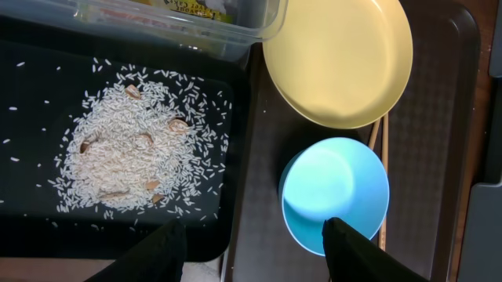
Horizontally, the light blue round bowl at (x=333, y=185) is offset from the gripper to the right.
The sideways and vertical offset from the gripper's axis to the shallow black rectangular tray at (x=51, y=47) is 18.4 cm to the left and 4.8 cm up.
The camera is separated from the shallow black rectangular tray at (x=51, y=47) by 23.1 cm.
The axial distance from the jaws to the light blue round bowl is 17.8 cm.
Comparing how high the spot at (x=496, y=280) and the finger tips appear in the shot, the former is lower.
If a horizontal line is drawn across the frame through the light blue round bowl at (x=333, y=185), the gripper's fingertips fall below it.
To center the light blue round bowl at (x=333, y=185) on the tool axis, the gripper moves 9.6 cm to the right and 10.7 cm down.
